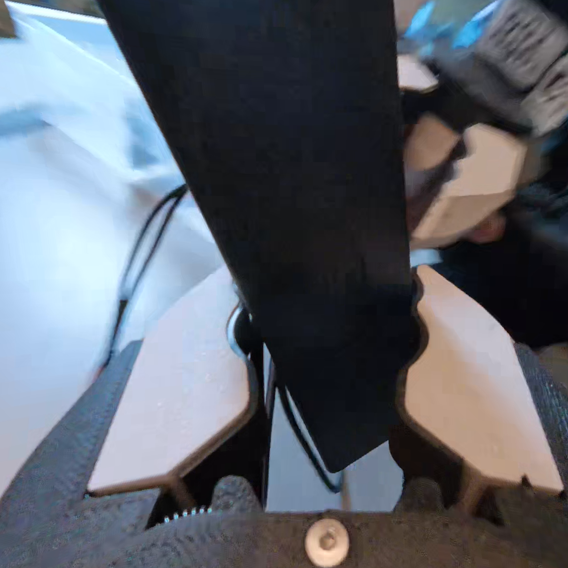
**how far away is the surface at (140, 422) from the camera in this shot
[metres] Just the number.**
0.074

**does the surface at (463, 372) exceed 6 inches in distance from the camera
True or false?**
False.

